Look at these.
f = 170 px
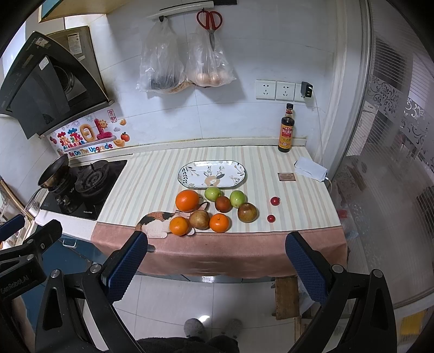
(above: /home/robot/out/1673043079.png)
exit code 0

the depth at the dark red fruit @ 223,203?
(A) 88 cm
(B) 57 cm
B
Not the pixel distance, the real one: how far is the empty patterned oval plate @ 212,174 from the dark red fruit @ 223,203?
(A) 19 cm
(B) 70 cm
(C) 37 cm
A
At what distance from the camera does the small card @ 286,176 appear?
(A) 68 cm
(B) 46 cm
A
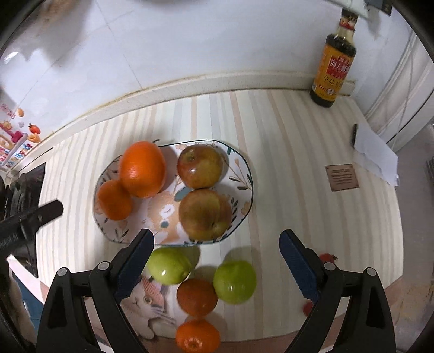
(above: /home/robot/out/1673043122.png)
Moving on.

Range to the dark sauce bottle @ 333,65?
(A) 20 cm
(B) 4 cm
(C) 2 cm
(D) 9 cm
A
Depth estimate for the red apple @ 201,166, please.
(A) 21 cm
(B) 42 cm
A
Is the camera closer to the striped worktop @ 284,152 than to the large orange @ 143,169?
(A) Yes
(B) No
B
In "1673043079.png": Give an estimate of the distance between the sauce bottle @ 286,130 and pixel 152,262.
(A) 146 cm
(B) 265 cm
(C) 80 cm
C
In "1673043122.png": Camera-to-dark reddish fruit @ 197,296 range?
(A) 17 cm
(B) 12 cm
A
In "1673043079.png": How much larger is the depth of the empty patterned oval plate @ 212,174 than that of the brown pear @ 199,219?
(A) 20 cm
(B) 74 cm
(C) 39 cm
A
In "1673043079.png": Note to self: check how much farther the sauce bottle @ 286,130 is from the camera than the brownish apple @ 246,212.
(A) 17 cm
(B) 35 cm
A
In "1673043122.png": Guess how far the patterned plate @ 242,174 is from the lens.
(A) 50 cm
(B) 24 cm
B
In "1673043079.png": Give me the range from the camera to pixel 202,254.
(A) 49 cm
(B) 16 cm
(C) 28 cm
A
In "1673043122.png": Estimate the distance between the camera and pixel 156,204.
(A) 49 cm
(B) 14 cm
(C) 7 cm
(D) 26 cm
D
